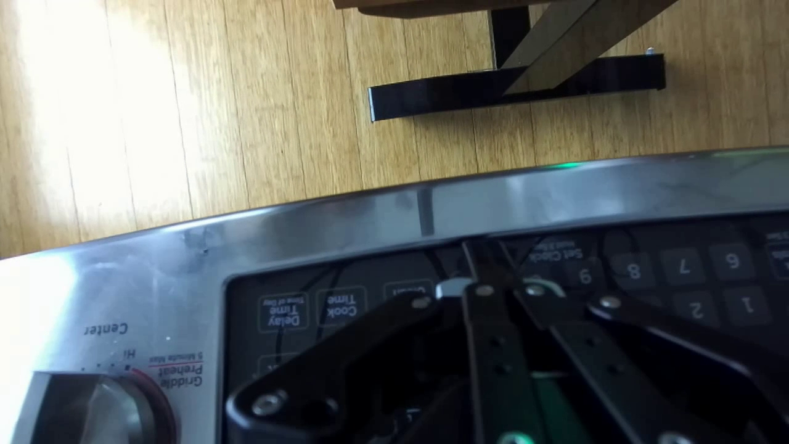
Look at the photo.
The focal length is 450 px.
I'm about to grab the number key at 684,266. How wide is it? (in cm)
about 1.4 cm

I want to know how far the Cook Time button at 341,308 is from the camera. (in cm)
about 17.4 cm

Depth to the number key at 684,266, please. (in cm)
about 17.5 cm

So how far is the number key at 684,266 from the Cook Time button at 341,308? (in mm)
about 133 mm

